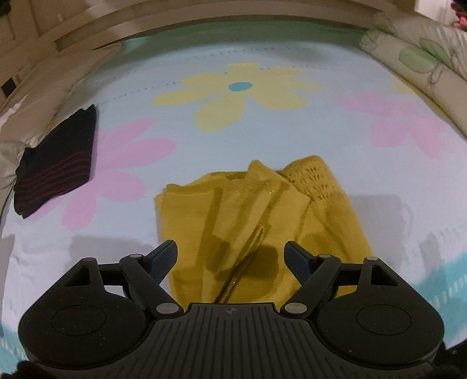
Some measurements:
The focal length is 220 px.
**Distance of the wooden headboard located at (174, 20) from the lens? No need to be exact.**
Estimated at 64cm.

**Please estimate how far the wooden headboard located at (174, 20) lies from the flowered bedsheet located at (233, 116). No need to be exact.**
I'd say 70cm.

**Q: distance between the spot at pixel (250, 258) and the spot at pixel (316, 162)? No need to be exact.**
It comes to 14cm.

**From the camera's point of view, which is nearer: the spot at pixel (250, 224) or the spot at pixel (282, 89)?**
The spot at pixel (250, 224) is closest.

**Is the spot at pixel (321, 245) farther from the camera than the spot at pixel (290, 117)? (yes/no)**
No

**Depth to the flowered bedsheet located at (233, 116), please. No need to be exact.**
Roughly 34cm from the viewpoint.

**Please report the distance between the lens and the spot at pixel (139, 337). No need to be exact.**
I'd estimate 5cm.

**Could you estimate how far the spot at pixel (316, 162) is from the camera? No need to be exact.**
I'd say 24cm.

